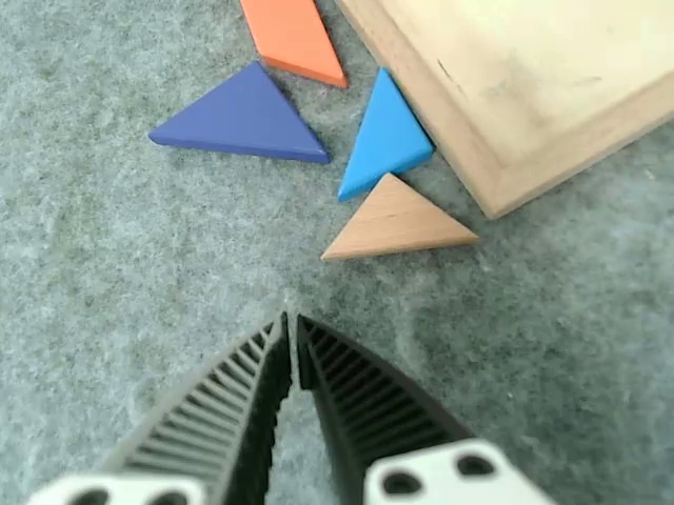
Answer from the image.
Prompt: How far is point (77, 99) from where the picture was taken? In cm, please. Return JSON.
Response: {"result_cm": 18.5}

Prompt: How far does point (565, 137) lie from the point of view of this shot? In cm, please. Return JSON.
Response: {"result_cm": 14.6}

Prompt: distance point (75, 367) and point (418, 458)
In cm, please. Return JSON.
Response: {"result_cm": 13.2}

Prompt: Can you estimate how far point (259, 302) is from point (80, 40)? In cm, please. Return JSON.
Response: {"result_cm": 13.0}

